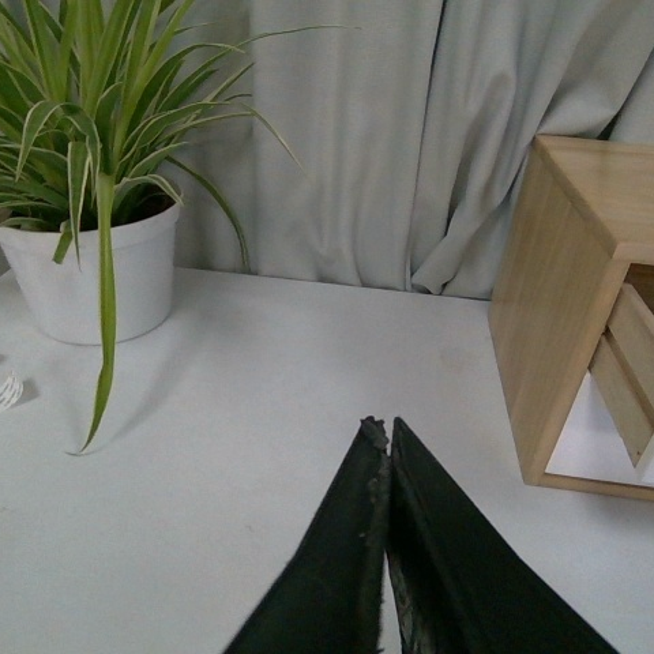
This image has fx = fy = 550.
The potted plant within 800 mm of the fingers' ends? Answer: Yes
